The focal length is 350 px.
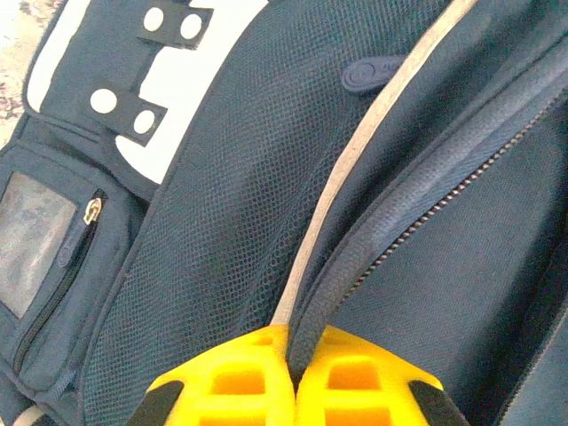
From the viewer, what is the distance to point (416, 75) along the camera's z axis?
0.08 m

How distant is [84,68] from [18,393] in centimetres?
21.5

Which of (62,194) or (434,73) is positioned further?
(62,194)

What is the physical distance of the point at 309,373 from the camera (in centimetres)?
6.6

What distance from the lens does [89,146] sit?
0.20 meters

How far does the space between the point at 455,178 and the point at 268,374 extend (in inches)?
1.98

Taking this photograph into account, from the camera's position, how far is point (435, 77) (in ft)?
0.28

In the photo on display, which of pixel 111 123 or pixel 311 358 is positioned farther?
pixel 111 123

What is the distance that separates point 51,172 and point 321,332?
0.23 meters

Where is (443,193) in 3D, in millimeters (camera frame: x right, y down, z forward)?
(29, -4, 63)

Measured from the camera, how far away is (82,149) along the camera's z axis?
0.666ft

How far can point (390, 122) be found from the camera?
0.279ft

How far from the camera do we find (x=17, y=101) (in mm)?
336

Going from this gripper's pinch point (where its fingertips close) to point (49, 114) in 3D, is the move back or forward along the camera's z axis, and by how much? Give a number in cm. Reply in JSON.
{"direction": "forward", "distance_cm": 12.1}

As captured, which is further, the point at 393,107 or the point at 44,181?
the point at 44,181

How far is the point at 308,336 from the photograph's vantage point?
0.07 metres

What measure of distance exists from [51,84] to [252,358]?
0.23 metres

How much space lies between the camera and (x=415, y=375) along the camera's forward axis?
64 millimetres

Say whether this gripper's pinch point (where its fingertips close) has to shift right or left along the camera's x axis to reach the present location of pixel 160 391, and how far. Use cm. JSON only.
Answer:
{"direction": "left", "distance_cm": 2.3}

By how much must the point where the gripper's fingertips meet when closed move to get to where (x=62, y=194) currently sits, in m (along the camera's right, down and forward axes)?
(-0.137, -0.046, 0.119)

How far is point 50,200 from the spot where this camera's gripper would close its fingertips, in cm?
20.1

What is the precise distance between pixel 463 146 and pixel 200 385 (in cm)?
6.3

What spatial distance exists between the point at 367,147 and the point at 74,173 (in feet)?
0.64

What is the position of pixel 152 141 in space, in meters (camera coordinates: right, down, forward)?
(-0.067, -0.037, 0.179)

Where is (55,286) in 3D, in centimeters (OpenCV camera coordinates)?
(-12.6, 4.1, 19.3)
